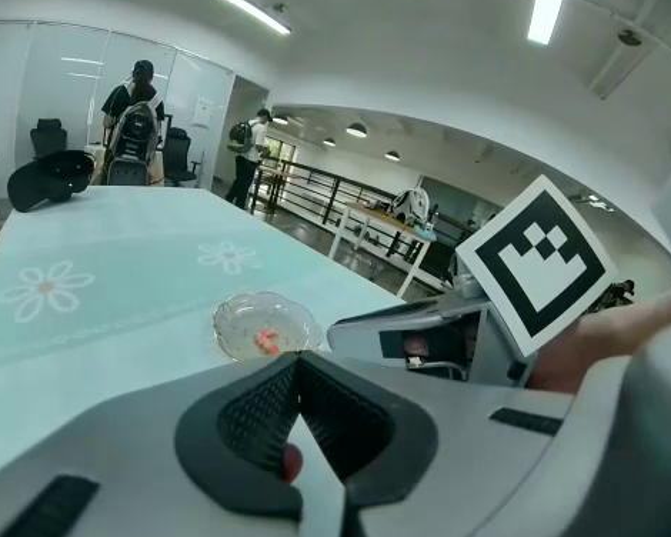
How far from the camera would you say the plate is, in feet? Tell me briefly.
I'd estimate 1.0 feet.

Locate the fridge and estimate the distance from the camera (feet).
I can't answer that: there isn't a fridge in the photo.

